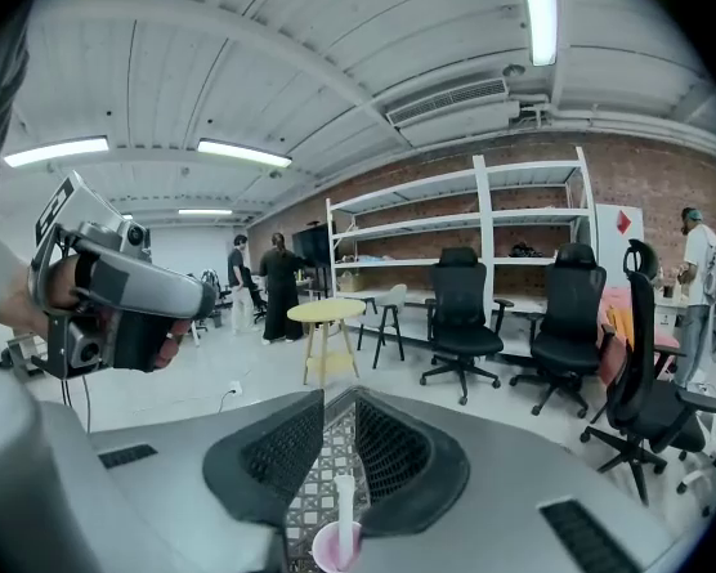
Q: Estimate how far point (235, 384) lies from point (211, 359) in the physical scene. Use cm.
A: 82
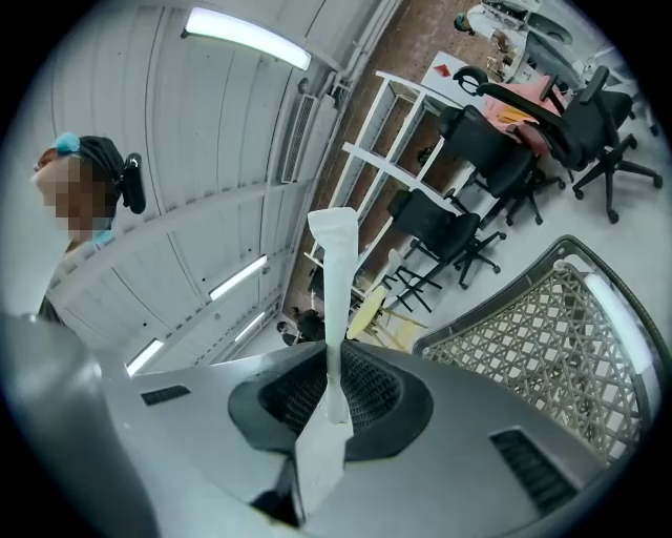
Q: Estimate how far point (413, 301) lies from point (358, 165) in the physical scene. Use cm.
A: 215
